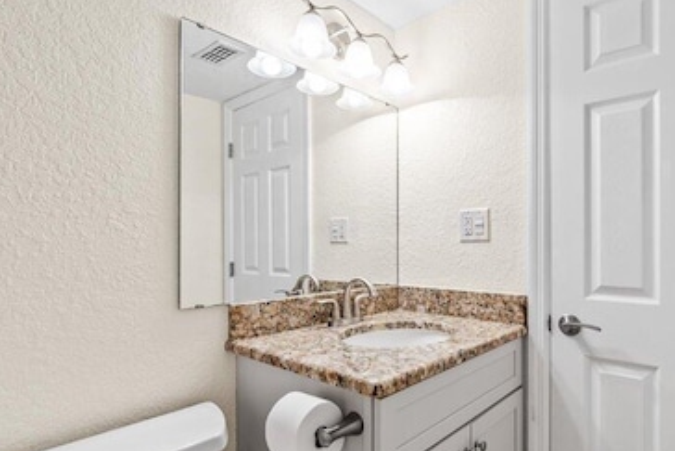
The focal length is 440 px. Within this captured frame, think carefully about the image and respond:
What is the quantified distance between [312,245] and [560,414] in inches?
39.9

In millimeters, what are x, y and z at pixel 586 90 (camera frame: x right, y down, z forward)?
(798, -427, 1330)

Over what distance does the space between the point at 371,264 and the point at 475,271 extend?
414 mm

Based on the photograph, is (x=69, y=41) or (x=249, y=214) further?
(x=249, y=214)

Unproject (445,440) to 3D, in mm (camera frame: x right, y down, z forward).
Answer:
(288, 562, 1087)

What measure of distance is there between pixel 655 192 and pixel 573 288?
37 cm

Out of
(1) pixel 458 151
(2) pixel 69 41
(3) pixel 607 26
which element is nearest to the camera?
(2) pixel 69 41

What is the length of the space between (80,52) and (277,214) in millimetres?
652

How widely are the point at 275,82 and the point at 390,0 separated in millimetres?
651

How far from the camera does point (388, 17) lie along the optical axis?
73.4 inches

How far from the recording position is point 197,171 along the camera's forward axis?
4.18ft

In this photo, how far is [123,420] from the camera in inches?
43.7

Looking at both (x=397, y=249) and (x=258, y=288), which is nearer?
(x=258, y=288)

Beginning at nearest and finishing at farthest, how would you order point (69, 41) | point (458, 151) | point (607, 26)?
point (69, 41) → point (607, 26) → point (458, 151)

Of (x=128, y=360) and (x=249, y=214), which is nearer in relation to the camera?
(x=128, y=360)

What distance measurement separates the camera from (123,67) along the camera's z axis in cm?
117

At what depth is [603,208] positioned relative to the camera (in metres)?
1.28

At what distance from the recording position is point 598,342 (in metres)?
1.26

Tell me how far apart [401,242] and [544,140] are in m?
0.70

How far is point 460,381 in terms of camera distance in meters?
1.15

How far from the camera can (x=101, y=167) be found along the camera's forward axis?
111 centimetres

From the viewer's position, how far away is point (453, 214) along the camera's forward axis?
169cm

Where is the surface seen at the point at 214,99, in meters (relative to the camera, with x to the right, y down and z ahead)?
(-0.34, -0.35, 1.31)
